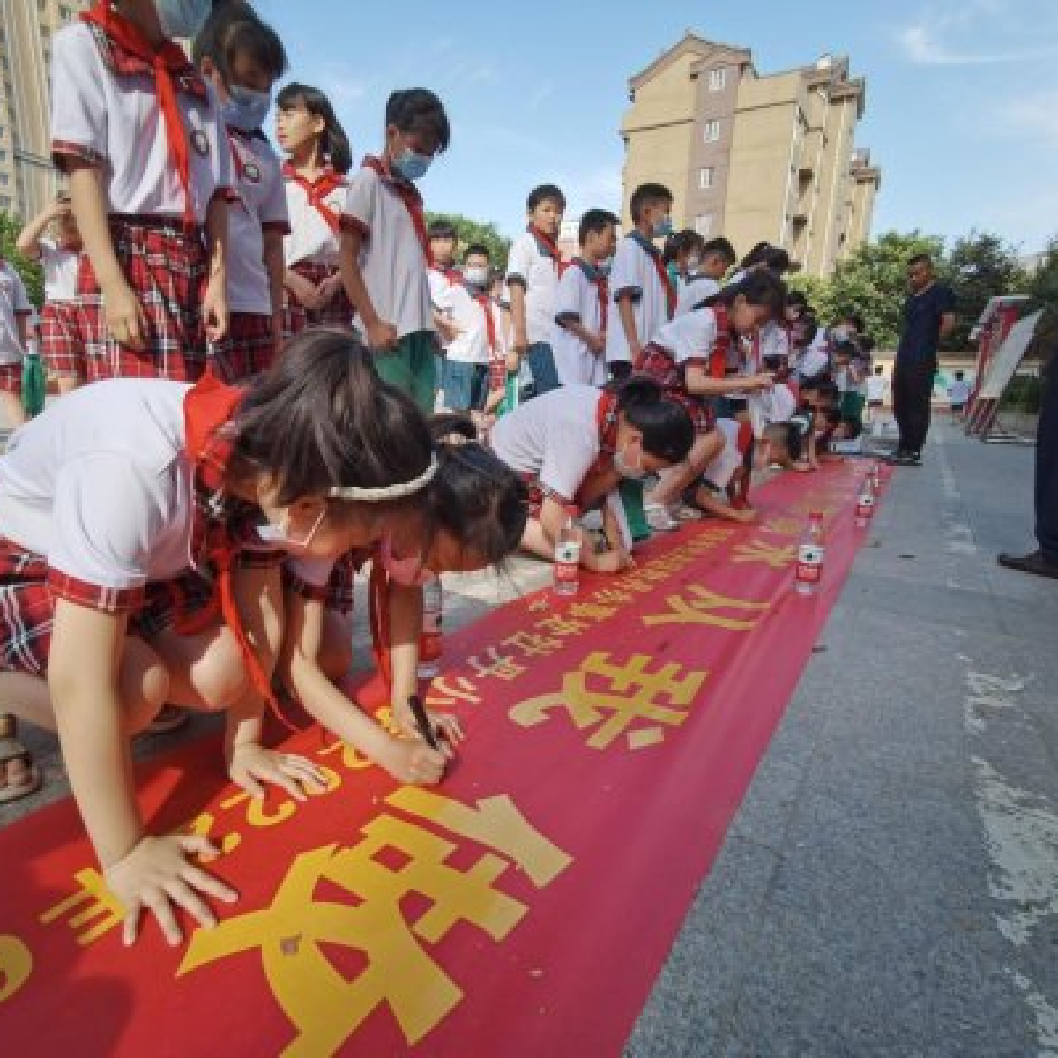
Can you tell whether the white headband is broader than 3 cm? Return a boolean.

false

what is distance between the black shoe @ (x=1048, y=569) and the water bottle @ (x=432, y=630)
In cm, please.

About 176 cm apart.

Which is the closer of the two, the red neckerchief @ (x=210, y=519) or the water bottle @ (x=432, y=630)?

The nearer one is the red neckerchief.

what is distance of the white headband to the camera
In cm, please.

It's roughly 89 cm from the lens.

